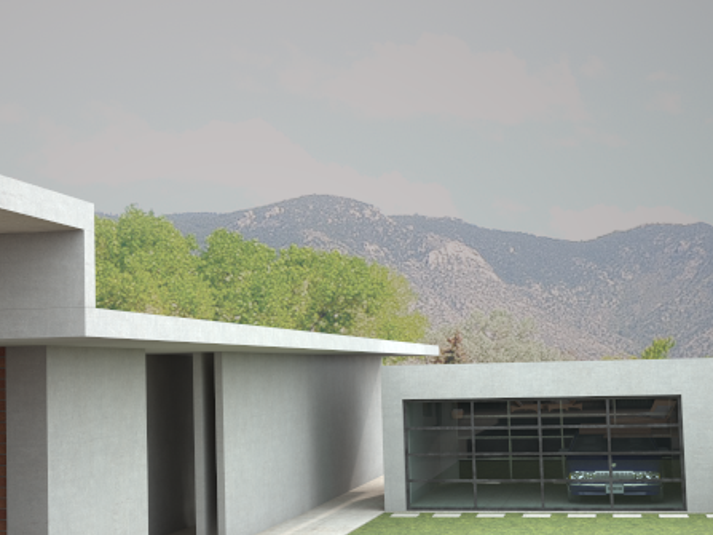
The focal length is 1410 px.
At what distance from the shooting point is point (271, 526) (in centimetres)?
2452

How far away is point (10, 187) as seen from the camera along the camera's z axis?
34.5ft

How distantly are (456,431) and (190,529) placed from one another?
5.76 m

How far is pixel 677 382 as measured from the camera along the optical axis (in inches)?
1040

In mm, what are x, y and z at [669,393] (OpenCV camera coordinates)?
(5697, 2307, 26436)

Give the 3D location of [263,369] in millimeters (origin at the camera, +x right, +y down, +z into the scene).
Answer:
(-1612, 1772, 24414)

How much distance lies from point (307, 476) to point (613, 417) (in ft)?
19.4

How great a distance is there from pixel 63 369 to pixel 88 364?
790 millimetres

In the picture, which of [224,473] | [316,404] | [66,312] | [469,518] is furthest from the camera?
[316,404]

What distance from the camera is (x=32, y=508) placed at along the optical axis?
1480 centimetres

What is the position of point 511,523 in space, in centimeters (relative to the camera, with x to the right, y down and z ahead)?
(266, 443, 2486)

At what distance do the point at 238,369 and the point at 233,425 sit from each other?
0.96 m

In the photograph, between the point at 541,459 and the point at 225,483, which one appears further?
the point at 541,459

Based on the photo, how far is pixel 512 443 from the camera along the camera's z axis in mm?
27000

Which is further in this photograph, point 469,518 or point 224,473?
point 469,518

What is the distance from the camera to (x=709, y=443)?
2626 centimetres

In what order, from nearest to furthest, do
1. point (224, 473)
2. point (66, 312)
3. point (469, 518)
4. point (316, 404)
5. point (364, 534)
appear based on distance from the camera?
point (66, 312) → point (224, 473) → point (364, 534) → point (469, 518) → point (316, 404)

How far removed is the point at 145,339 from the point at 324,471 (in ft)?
52.9

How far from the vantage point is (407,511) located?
1068 inches

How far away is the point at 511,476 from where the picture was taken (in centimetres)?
2697

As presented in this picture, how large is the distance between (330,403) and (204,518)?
868 centimetres

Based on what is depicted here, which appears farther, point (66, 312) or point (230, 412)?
point (230, 412)

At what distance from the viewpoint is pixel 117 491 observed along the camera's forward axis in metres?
16.9
